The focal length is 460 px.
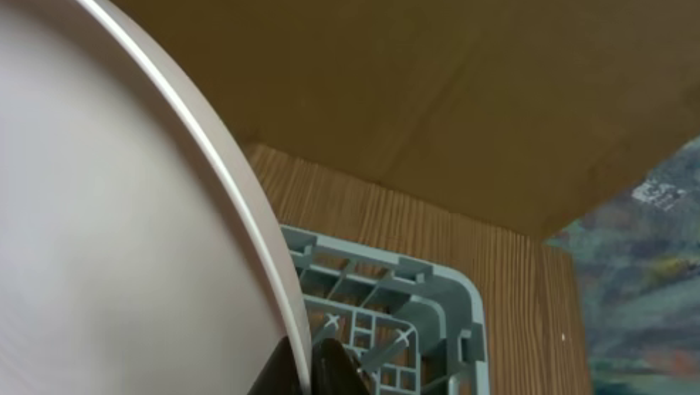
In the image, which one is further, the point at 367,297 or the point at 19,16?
the point at 367,297

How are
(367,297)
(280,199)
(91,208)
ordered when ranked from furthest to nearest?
(280,199), (367,297), (91,208)

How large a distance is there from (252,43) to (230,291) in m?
0.34

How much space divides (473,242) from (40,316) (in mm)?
454

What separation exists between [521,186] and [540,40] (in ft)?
0.56

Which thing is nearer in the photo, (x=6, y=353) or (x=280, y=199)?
(x=6, y=353)

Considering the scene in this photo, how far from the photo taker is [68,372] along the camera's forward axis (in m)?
0.15

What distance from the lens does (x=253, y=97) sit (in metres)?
0.46

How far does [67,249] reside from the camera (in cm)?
13.1

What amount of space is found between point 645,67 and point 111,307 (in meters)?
0.41

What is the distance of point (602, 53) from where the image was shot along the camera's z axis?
0.37m

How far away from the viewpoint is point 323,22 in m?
0.38

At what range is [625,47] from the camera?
0.37 m

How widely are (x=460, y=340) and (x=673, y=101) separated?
26.2 cm

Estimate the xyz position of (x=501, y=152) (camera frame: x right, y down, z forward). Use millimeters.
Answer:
(148, -44, 466)

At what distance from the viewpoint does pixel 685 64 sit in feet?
1.22

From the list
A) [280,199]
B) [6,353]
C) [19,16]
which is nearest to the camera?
[19,16]

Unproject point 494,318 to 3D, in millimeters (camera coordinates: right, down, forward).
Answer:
(145, 123, 480)

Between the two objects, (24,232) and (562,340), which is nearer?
(24,232)

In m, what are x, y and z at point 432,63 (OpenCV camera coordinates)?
(0.069, -0.114, 0.400)

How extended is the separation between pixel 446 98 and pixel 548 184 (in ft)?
0.50

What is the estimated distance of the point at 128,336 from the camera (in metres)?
0.14

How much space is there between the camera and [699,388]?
0.79 m
